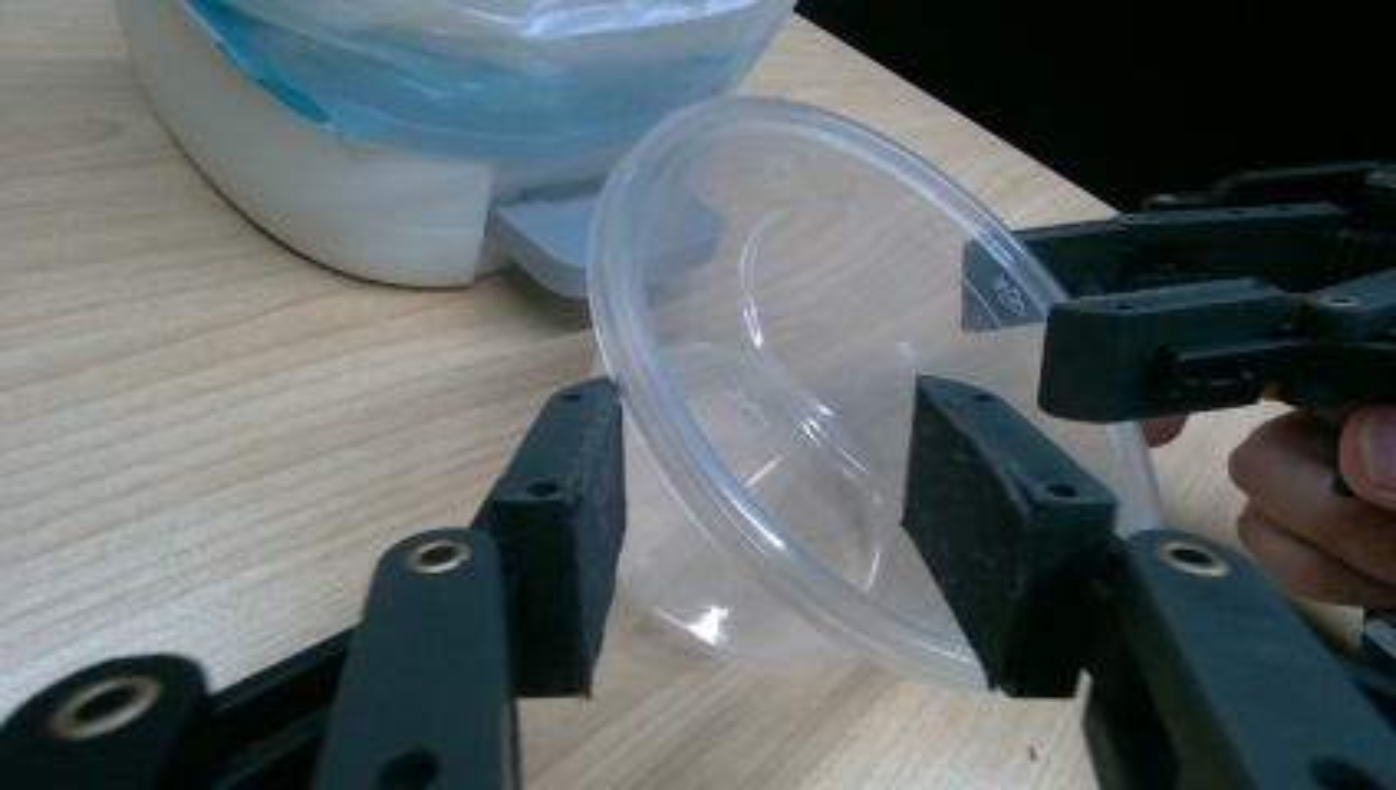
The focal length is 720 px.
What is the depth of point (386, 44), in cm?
14.9
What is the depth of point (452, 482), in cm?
16.5
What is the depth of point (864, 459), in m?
0.188
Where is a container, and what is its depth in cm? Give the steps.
Location: (811, 274)
Edges: (623, 586), (1008, 230)
Size in the image = √((1008 − 623)² + (586 − 230)²) = 524 px
Actual size ≈ 12.5 cm
Distance from the camera = focal length × actual size / size in the image = 720 × 12.5 / 524 = 17.2 cm
